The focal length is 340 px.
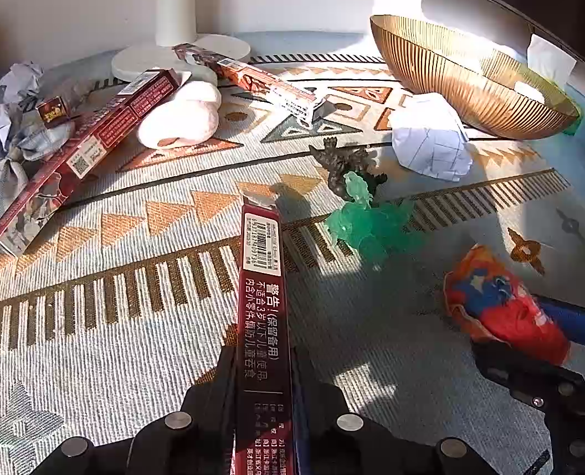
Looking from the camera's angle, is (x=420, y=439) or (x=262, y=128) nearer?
(x=420, y=439)

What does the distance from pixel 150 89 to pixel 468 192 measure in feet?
0.767

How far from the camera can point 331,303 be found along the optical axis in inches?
5.89

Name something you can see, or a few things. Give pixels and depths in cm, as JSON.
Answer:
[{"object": "long dark red box", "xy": [266, 342], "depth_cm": 11.0}, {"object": "dark figurine", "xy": [346, 161], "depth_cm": 19.7}, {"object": "green translucent toy", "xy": [368, 225], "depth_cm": 16.6}]

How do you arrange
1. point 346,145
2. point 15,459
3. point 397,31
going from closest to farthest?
point 15,459 < point 346,145 < point 397,31

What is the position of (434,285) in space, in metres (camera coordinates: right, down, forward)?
(0.074, 0.024, 0.165)

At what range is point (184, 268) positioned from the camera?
15.2 centimetres

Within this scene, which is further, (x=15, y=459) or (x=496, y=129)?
(x=496, y=129)

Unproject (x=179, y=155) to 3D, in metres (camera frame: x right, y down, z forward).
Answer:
(-0.073, -0.056, 0.212)

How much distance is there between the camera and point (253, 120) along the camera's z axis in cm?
25.3

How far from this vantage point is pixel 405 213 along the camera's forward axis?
0.176m

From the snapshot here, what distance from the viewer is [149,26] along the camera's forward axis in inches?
14.44

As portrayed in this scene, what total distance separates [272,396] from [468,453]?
6.2cm

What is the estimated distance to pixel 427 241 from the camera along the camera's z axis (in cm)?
18.6

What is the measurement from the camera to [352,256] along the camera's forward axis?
17.1 centimetres

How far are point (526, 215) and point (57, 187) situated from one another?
1.057 ft

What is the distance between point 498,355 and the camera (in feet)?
0.390

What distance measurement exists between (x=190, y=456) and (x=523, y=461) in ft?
0.475
